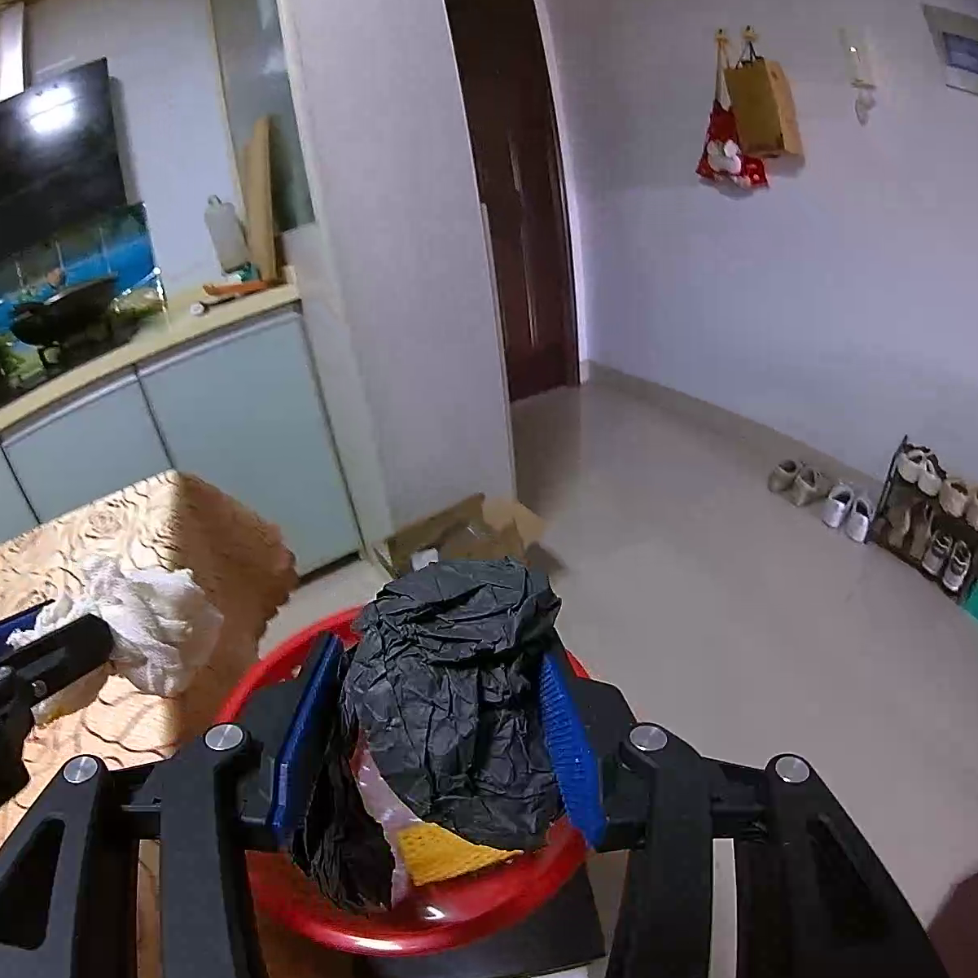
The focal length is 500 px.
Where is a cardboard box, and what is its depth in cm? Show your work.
Pixel: (480, 528)
Endpoints: (384, 541), (543, 522)
Apparent span = √((543 - 384)² + (541 - 522)²) = 160 px
Physical span ≈ 34.3 cm
Depth = focal length · physical span / apparent span = 500 · 34.3 / 160 = 107.2 cm
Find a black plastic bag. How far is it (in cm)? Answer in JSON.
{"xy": [439, 690], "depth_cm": 9.8}
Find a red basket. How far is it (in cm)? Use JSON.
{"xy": [348, 932], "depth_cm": 14.7}
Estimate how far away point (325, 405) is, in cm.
113.6
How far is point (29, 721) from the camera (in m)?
0.092
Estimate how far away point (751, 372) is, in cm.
152.2
